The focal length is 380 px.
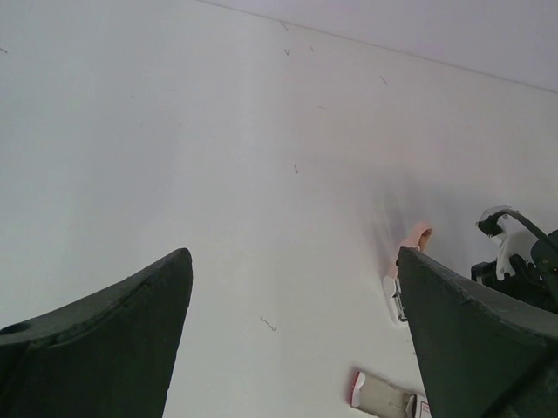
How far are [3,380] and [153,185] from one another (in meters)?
0.415

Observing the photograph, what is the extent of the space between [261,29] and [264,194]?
311mm

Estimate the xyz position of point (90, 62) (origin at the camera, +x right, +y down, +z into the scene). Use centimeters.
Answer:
(-24.5, -19.2, 50.4)

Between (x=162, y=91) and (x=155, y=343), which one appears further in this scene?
(x=162, y=91)

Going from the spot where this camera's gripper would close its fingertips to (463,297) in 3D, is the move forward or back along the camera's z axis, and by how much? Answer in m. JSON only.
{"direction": "back", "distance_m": 0.059}

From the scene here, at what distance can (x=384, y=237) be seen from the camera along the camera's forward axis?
0.517 metres

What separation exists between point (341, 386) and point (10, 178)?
16.69 inches

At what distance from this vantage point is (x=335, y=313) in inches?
17.68

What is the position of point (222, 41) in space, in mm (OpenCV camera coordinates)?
(-86, -260, 589)

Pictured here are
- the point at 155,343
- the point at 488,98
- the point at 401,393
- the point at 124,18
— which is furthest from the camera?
the point at 488,98

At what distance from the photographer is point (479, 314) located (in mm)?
81

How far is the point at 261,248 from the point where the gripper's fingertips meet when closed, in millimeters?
312

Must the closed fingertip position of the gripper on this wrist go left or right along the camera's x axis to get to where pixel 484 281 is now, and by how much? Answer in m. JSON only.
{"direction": "right", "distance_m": 0.212}

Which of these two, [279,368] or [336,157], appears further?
[336,157]

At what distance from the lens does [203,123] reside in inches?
20.21

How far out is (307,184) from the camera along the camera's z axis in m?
0.518

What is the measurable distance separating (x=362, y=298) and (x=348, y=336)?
5.2 centimetres

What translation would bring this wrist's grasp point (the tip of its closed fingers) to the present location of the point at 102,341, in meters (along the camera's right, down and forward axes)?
(-0.045, 0.010, -0.066)

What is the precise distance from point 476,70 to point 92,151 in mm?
735

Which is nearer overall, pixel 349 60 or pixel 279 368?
pixel 279 368

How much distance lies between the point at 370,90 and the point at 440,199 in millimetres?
223

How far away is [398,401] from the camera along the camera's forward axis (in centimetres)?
42.1

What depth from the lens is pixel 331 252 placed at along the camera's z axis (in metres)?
0.484

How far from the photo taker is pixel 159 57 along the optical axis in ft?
1.771

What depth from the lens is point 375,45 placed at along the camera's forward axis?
2.288ft

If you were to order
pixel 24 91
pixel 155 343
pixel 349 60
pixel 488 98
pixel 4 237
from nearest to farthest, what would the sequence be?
pixel 155 343 < pixel 4 237 < pixel 24 91 < pixel 349 60 < pixel 488 98

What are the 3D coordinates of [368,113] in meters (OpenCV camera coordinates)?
(0.148, -0.157, 0.613)
